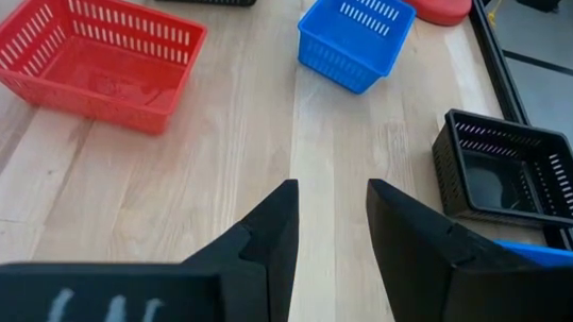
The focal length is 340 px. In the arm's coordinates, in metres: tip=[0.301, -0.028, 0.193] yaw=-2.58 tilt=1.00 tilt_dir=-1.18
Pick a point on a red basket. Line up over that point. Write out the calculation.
Red basket: pixel (93, 55)
Where the gripper would land: (247, 301)
Gap right in the picture ≈ -0.180 m
Gap up in the picture ≈ 0.216 m
Picture right, in the arm's axes = (cos(yaw), sin(yaw)) = (cos(-2.58), sin(-2.58)) = (-0.846, -0.533)
Picture up, in the arm's axes = (-sin(yaw), cos(yaw)) = (0.533, -0.846)
Move = gap right · picture right + gap up · picture up = -0.180 · (-0.846, -0.533) + 0.216 · (0.533, -0.846) = (0.267, -0.087) m
New position = tip + move = (0.301, -0.028) + (0.267, -0.087) = (0.568, -0.115) m
Length of the move = √(0.267² + (-0.087)²) = 0.281 m
Lined up already (within 0.02 m)? 0.281 ≥ 0.02, so no
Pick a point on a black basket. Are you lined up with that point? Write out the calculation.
Black basket: pixel (511, 181)
Where the gripper would land: (247, 301)
Gap right in the picture ≈ 0.295 m
Gap up in the picture ≈ 0.140 m
Picture right, in the arm's axes = (cos(yaw), sin(yaw)) = (cos(-2.58), sin(-2.58)) = (-0.846, -0.533)
Picture up, in the arm's axes = (-sin(yaw), cos(yaw)) = (0.533, -0.846)
Move = gap right · picture right + gap up · picture up = 0.295 · (-0.846, -0.533) + 0.140 · (0.533, -0.846) = (-0.175, -0.276) m
New position = tip + move = (0.301, -0.028) + (-0.175, -0.276) = (0.126, -0.304) m
Length of the move = √((-0.175)² + (-0.276)²) = 0.327 m
Lined up (within 0.02 m)? 0.327 ≥ 0.02, so no
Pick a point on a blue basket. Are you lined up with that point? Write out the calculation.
Blue basket: pixel (355, 24)
Where the gripper would land: (247, 301)
Gap right in the picture ≈ 0.119 m
Gap up in the picture ≈ 0.365 m
Picture right, in the arm's axes = (cos(yaw), sin(yaw)) = (cos(-2.58), sin(-2.58)) = (-0.846, -0.533)
Picture up, in the arm's axes = (-sin(yaw), cos(yaw)) = (0.533, -0.846)
Move = gap right · picture right + gap up · picture up = 0.119 · (-0.846, -0.533) + 0.365 · (0.533, -0.846) = (0.094, -0.372) m
New position = tip + move = (0.301, -0.028) + (0.094, -0.372) = (0.395, -0.400) m
Length of the move = √(0.094² + (-0.372)²) = 0.384 m
Lined up (within 0.02 m)? 0.384 ≥ 0.02, so no
